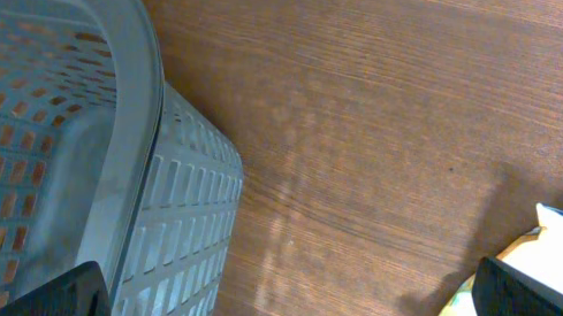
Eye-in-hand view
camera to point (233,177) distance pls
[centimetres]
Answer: 36.5 centimetres
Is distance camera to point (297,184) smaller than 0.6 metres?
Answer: yes
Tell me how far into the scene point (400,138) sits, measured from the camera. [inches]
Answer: 15.5 inches
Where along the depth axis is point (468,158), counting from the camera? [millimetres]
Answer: 376 millimetres
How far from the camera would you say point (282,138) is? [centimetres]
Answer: 42.2 centimetres
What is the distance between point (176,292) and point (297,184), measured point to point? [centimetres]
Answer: 18.7 centimetres
